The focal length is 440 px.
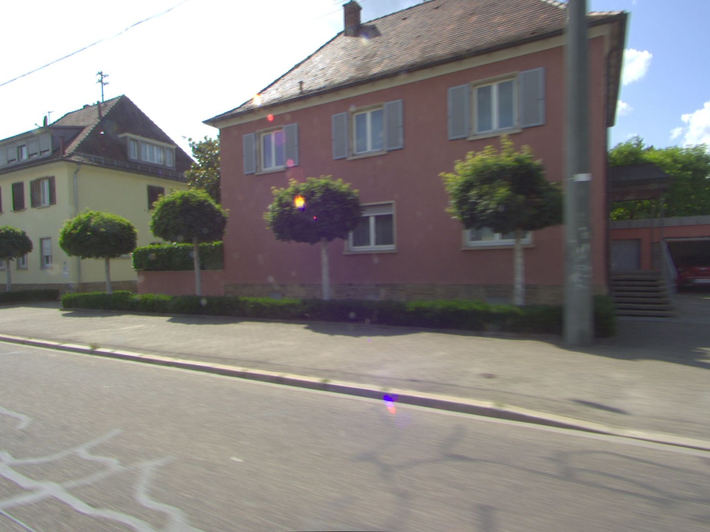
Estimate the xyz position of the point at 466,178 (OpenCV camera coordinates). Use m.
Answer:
(2.33, -1.76, 9.30)

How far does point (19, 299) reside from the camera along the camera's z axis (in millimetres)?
19368

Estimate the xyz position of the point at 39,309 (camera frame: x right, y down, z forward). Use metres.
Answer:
(-11.81, 1.55, 15.82)

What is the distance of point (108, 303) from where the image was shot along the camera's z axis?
1451cm

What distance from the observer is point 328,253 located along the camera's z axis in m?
14.4

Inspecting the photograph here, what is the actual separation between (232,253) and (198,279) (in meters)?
2.59

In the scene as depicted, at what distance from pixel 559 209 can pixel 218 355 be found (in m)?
6.85

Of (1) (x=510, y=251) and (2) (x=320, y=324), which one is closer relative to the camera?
(2) (x=320, y=324)

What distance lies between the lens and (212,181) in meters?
18.8

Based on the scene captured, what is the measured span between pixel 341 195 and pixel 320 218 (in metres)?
0.85

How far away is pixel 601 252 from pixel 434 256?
412 centimetres

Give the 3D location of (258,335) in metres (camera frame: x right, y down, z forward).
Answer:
(-2.08, 1.43, 9.19)

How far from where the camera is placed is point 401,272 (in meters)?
13.1

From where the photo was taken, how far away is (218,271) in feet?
55.0

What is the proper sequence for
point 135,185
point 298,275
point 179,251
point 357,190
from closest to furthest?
point 357,190
point 298,275
point 179,251
point 135,185

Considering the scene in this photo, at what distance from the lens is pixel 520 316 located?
8317 mm

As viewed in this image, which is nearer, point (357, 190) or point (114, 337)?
point (114, 337)

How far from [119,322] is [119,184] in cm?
1529

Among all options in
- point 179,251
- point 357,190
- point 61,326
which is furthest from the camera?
point 179,251

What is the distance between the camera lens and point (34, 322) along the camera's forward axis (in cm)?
1176

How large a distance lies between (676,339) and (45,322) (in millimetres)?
14994

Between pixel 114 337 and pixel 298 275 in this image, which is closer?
pixel 114 337

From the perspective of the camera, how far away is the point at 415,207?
12.9 m
